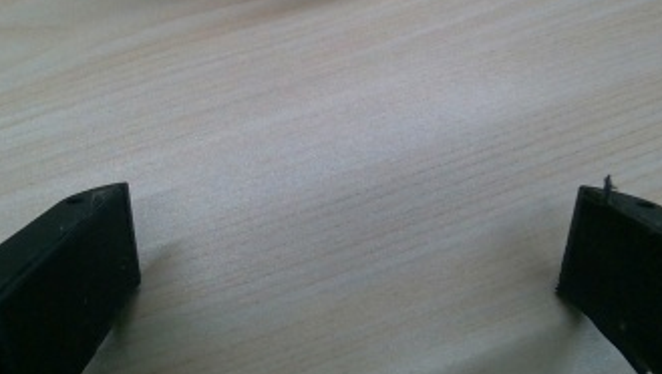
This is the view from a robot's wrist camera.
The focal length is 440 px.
Less than 4.2 centimeters between the lens and the surface at (x=77, y=352)?
[1] No
[2] Yes

[1] No

Camera-to-surface at (x=391, y=163) range?
[1] 11.4 centimeters
[2] 36.6 centimeters
[3] 20.5 centimeters

[1] 11.4 centimeters

I'd like the distance from the camera to the surface at (x=558, y=350).
[1] 10.2 centimeters
[2] 17.8 centimeters
[3] 31.2 centimeters
[4] 54.7 centimeters

[1] 10.2 centimeters

Of the two, the surface at (x=628, y=212) and the surface at (x=224, y=169), which one is farther back?
[1] the surface at (x=224, y=169)
[2] the surface at (x=628, y=212)

[1] the surface at (x=224, y=169)

How much is the distance from the surface at (x=409, y=348) to the surface at (x=359, y=99)?
[1] 10.1 centimeters
[2] 6.5 centimeters

[2] 6.5 centimeters

Is the surface at (x=409, y=348) more distant from the camera than 5 centimeters?
[1] No
[2] Yes

[2] Yes

What's the distance to the surface at (x=359, y=99) from the camera position?
[1] 49.2 centimeters
[2] 6.0 centimeters
[3] 24.3 centimeters
[4] 12.0 centimeters

[4] 12.0 centimeters

